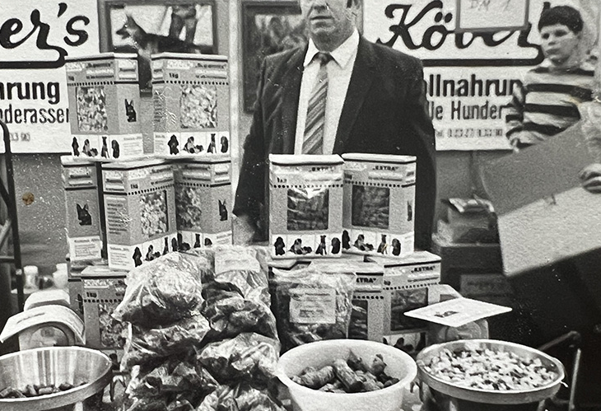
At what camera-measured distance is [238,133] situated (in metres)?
2.01

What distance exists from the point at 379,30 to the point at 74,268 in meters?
1.22

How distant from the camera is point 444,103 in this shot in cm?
201

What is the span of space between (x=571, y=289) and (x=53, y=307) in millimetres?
1712

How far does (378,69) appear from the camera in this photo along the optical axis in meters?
2.00

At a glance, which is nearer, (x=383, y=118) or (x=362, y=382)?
(x=362, y=382)

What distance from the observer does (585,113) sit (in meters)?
2.03

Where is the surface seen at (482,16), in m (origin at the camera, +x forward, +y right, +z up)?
(1.96, 0.58, 0.60)

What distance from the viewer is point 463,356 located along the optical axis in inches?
73.7

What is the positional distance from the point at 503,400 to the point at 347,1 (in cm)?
126

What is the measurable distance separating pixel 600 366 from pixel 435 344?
2.08 feet

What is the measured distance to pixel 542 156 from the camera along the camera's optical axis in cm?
205

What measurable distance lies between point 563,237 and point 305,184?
0.89 metres

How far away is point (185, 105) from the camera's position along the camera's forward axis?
6.22 feet

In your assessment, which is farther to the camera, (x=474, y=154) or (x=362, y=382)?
(x=474, y=154)

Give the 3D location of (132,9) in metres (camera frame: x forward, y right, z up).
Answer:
(1.91, -0.52, 0.61)

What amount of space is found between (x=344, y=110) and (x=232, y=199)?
1.54 feet

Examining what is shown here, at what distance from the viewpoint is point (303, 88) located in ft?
6.61

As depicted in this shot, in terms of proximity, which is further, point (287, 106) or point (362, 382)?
point (287, 106)

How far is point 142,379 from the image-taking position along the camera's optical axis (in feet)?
5.56

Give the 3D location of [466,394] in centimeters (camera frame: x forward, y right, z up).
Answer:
(166, 45, -51)
